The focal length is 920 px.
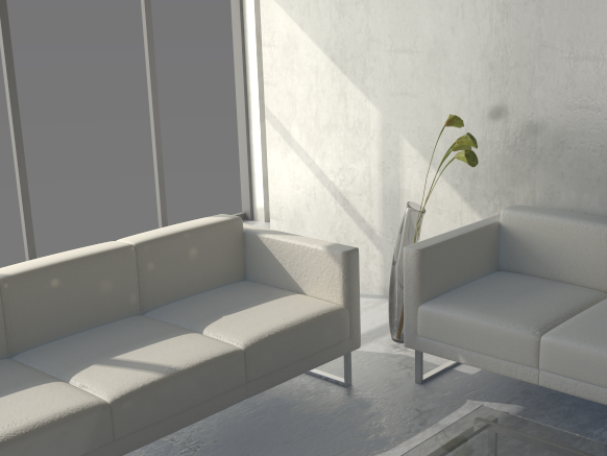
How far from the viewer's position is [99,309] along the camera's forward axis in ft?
11.9

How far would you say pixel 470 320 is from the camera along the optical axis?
357 cm

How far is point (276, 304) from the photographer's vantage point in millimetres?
3771

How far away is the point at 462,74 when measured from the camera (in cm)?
437

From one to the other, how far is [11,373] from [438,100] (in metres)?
2.36

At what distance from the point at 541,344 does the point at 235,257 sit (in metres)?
1.42

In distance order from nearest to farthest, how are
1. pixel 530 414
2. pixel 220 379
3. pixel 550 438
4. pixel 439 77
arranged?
pixel 550 438 → pixel 220 379 → pixel 530 414 → pixel 439 77

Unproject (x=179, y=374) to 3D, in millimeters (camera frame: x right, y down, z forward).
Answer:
(-415, 495, 3173)

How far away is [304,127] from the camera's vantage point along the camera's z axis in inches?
204

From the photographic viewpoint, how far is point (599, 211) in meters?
4.01

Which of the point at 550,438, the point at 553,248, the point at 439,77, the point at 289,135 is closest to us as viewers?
the point at 550,438

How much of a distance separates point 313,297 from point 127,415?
107 cm

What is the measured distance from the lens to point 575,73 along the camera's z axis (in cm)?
396

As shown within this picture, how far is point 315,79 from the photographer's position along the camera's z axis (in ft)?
16.6

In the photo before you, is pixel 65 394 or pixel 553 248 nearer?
pixel 65 394

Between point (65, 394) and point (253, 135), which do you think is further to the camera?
point (253, 135)

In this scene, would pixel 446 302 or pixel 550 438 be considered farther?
pixel 446 302

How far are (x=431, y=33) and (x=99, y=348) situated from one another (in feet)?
7.19

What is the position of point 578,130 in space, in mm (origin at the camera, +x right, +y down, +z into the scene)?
(1212, -429, 4002)

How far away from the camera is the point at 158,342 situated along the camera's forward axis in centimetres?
341

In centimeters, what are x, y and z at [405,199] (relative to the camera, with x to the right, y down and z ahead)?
(53, -15, 477)

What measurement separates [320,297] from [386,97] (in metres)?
1.34

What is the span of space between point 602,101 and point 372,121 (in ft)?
4.29
